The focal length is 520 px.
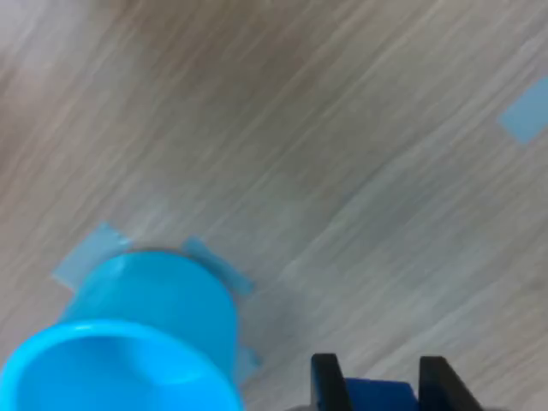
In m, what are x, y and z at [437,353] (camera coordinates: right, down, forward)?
(0.089, 0.079, 0.287)

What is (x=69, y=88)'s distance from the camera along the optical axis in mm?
231

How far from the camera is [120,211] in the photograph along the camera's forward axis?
25.6cm

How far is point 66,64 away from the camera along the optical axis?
0.744ft

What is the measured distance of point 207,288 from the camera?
250 mm

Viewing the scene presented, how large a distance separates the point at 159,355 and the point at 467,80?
206mm

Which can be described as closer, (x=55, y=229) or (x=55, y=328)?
(x=55, y=328)

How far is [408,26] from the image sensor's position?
21.9 centimetres

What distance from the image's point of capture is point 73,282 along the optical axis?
27.2cm

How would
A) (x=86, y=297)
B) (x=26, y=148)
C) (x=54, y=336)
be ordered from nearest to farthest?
(x=54, y=336) → (x=86, y=297) → (x=26, y=148)

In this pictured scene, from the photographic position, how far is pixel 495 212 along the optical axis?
0.829 feet

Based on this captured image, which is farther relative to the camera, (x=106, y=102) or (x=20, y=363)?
(x=106, y=102)

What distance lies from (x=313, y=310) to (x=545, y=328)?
123 millimetres

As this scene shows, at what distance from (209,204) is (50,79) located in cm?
8.8

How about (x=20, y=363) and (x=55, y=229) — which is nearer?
(x=20, y=363)

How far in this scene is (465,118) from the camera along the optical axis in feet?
0.768

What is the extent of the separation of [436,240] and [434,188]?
0.028 m

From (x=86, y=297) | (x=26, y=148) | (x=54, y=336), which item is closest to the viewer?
(x=54, y=336)

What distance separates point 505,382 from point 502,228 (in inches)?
3.83

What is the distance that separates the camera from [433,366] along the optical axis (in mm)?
147

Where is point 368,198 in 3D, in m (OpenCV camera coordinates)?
(0.046, -0.004, 0.251)

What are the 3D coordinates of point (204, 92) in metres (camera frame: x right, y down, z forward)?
(-0.030, -0.050, 0.231)

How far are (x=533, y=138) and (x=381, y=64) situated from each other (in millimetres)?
78
